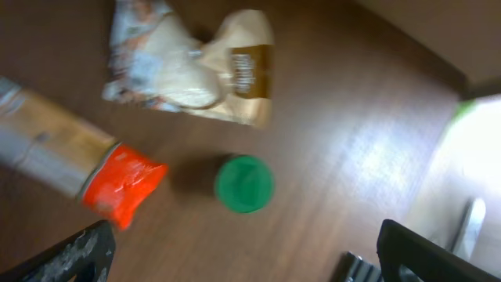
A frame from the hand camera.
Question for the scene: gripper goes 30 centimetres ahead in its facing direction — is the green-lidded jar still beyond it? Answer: No
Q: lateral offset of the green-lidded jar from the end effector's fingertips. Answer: Maybe 0.5 centimetres left.
